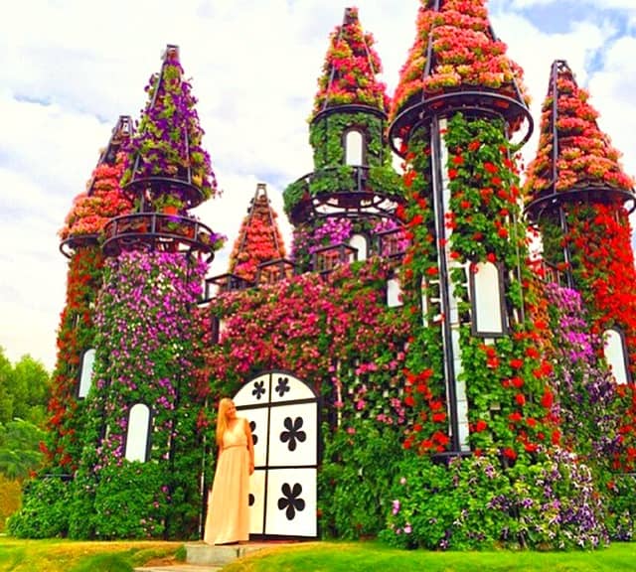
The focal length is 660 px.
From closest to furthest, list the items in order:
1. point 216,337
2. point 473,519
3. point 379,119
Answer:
point 473,519
point 216,337
point 379,119

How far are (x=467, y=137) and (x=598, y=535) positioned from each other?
267 inches

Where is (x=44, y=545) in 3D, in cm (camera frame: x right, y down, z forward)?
(-504, 478, 1213)

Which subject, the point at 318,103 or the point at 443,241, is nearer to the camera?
the point at 443,241

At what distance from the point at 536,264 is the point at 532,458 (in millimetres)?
5240

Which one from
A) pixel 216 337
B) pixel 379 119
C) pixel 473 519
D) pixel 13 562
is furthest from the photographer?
pixel 379 119

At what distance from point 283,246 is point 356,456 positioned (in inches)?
562

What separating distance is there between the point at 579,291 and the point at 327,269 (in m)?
5.78

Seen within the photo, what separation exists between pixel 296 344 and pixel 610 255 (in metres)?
7.52

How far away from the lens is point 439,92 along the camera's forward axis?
39.2 ft

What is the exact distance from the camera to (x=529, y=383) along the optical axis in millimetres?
10227

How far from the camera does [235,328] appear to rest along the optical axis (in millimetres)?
14648

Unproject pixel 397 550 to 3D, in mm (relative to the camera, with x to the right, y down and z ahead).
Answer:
(1124, 3721, 9266)

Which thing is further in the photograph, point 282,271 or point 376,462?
point 282,271

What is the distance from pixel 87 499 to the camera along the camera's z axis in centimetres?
1376

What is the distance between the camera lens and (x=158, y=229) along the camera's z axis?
15.9m

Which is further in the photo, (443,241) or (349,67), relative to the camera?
(349,67)

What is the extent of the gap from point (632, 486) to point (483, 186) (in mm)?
6791

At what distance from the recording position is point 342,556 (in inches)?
328

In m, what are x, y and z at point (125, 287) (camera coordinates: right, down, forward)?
(-4.42, 0.03, 15.15)

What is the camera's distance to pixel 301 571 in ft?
26.2

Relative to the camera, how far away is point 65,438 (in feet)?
52.2

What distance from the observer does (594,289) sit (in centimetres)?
1473
